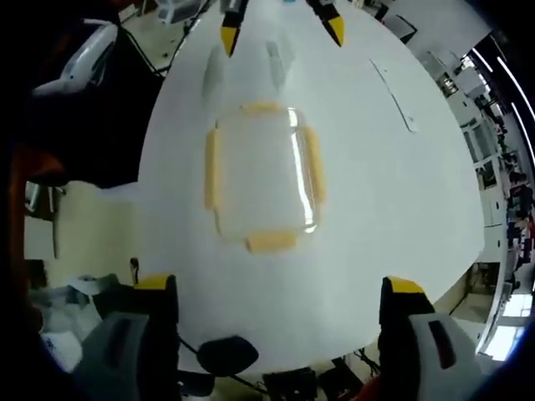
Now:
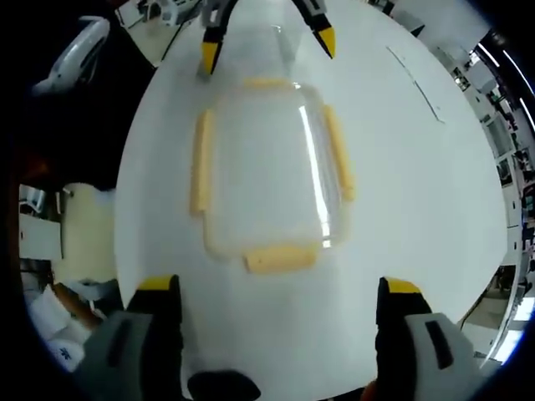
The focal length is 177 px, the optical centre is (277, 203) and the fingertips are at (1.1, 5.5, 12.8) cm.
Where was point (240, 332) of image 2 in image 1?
[243, 299]
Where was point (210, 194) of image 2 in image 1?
[220, 192]
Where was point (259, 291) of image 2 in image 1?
[257, 266]
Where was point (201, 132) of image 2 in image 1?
[211, 145]
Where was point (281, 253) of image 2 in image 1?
[272, 237]
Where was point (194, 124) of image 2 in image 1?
[205, 138]
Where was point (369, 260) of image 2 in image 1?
[341, 247]
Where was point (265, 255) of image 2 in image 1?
[261, 239]
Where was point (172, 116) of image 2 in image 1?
[184, 129]
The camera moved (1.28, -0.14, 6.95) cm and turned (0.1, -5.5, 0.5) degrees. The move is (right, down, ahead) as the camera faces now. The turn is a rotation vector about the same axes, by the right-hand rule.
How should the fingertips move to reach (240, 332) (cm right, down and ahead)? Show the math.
In image 1: (243, 299)
Lens distortion: too large to triangulate
Estimated depth ≈ 14.2 cm
Right of the camera ≈ -3.8 cm
Down from the camera ≈ 13.4 cm
Offset = (right, down, depth) - fingertips = (-3.8, 13.4, 14.2) - (1.1, 5.5, 12.8) = (-4.9, 7.9, 1.4) cm
Between the fingers? no
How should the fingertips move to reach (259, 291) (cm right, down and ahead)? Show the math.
In image 1: (257, 266)
Lens distortion: too large to triangulate
Estimated depth ≈ 15.3 cm
Right of the camera ≈ -1.7 cm
Down from the camera ≈ 8.5 cm
Offset = (right, down, depth) - fingertips = (-1.7, 8.5, 15.3) - (1.1, 5.5, 12.8) = (-2.8, 3.0, 2.5) cm
Between the fingers? no
